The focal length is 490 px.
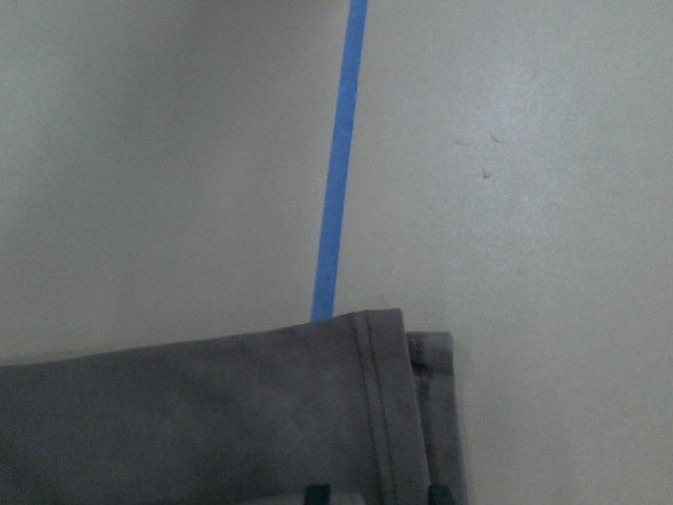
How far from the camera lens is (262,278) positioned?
235 mm

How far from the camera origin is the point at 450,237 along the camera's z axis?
0.781 ft

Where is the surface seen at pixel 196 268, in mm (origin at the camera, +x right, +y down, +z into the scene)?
(-69, 9, 238)

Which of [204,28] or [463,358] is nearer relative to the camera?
[463,358]

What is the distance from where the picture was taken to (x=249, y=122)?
0.862 ft

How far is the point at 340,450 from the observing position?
20.8 centimetres

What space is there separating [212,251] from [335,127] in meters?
0.092

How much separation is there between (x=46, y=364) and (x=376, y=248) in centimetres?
16.4

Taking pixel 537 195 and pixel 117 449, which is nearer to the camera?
pixel 117 449

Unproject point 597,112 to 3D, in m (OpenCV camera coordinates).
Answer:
(0.137, -0.073, 0.256)

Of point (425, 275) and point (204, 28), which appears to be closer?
point (425, 275)

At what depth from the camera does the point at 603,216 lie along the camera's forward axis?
0.781 ft

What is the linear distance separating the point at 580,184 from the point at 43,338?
0.894 ft

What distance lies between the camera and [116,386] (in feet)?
0.723

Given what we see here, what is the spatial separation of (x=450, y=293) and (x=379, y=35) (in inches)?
6.04

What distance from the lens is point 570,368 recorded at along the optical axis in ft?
0.710

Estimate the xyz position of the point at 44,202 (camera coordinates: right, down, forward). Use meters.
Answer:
(-0.153, -0.025, 0.253)

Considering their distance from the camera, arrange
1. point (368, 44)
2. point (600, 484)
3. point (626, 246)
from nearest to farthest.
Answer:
1. point (600, 484)
2. point (626, 246)
3. point (368, 44)

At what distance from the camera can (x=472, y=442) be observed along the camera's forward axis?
8.21 inches

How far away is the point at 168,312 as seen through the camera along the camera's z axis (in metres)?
0.232

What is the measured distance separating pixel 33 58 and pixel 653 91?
1.144 feet

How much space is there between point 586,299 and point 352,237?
11.3 cm

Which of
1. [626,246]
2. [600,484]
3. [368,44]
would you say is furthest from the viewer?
[368,44]
